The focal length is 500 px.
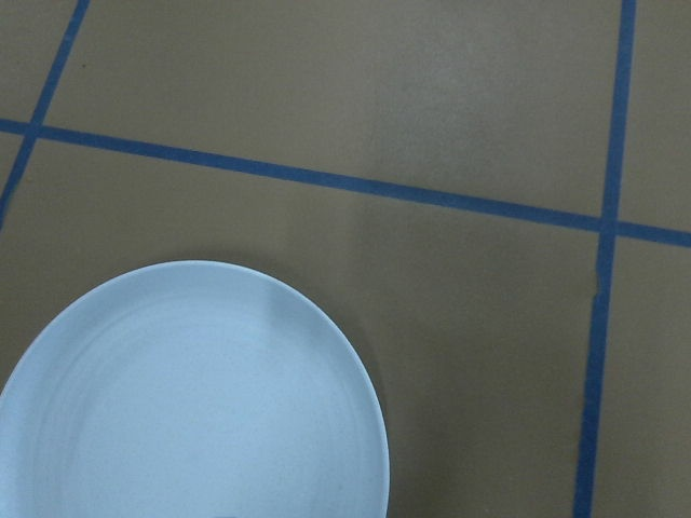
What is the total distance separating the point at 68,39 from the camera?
375 millimetres

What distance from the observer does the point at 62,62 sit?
371mm

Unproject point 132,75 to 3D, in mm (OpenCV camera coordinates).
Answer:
(-157, -133, 364)

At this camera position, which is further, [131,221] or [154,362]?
[131,221]

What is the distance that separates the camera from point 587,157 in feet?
1.076

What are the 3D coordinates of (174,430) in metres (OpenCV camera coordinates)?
(-0.103, 0.103, 0.298)

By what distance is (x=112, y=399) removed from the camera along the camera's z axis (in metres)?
0.302

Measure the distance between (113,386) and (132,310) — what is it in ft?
0.156

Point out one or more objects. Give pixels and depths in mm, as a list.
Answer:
- blue plate [185,400]: 302 mm

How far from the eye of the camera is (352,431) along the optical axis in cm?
28.5

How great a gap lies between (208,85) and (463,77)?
181 millimetres

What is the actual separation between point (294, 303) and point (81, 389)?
0.140 m

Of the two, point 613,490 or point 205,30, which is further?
point 205,30

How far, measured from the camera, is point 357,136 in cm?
34.1

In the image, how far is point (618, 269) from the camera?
12.18 inches

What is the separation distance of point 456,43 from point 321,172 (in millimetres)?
135

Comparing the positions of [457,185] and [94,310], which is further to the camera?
[457,185]

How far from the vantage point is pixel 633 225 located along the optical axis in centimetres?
31.5
